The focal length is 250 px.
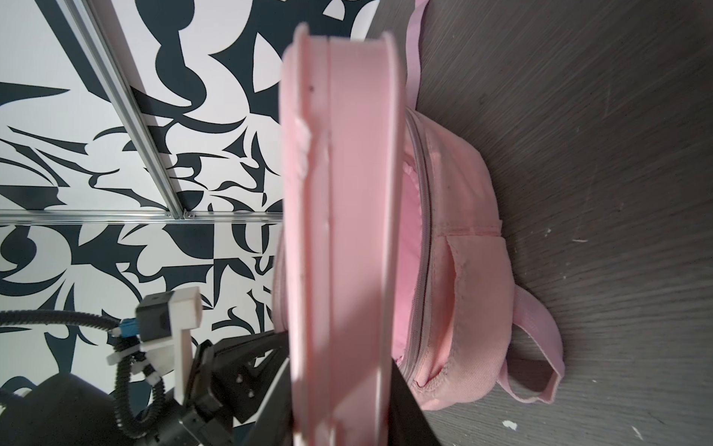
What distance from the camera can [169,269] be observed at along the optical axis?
2.608ft

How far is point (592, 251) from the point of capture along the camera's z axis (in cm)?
15.9

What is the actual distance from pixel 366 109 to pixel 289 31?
0.51m

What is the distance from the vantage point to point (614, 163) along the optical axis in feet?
0.49

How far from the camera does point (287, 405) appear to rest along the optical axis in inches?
2.38

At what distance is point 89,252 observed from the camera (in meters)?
0.73

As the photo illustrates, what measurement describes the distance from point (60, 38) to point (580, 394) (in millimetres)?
755

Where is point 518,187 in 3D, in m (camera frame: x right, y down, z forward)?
(0.122, -0.025, 0.199)

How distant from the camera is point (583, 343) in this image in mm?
163

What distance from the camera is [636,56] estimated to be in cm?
14.3

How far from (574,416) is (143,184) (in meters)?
0.95

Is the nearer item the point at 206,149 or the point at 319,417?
the point at 319,417

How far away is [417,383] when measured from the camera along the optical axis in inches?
7.05

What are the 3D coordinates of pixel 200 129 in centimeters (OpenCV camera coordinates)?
(-37.5, -21.0, 58.5)

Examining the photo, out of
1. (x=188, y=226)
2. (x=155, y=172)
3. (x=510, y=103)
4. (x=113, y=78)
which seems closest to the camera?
(x=510, y=103)

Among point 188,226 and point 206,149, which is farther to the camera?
point 188,226

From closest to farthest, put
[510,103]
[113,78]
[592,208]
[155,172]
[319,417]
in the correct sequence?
[319,417] → [592,208] → [510,103] → [113,78] → [155,172]

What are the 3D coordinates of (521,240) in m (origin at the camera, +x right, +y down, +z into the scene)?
(0.123, 0.012, 0.198)

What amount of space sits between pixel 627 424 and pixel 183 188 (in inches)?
36.88

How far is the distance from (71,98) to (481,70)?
27.93 inches

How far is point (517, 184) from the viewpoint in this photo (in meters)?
0.20

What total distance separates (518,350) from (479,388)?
45mm
